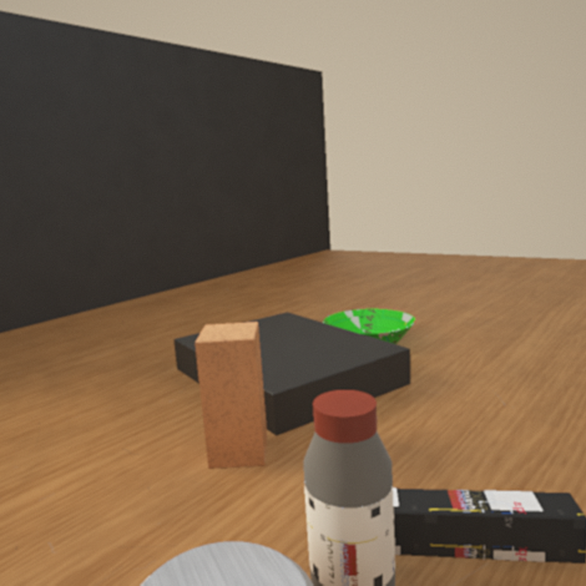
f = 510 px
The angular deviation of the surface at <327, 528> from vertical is 0 degrees.
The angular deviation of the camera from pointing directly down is 78 degrees.
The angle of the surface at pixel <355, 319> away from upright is 38 degrees.
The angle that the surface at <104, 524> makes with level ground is 0 degrees.
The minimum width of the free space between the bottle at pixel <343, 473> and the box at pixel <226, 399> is 106 mm.
